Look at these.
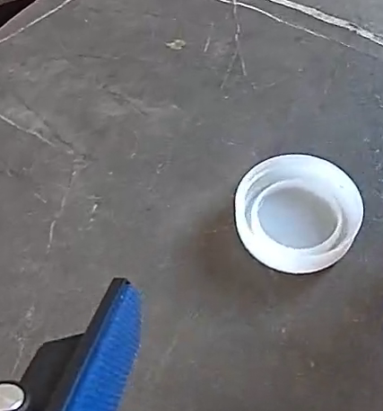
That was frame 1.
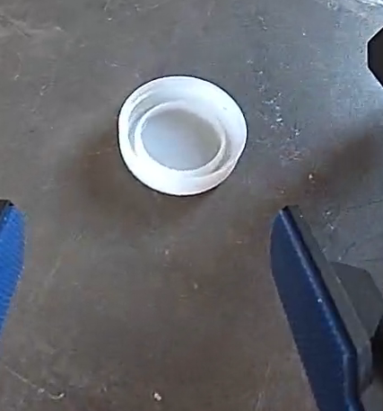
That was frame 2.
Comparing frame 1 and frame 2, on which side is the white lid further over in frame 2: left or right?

Left

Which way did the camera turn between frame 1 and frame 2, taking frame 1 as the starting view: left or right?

Right

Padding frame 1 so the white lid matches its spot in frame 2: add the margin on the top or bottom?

Bottom

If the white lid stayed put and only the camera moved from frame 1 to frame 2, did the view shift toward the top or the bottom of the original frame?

The bottom

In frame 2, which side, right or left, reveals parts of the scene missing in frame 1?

Right

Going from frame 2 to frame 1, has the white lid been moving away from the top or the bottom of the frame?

The top

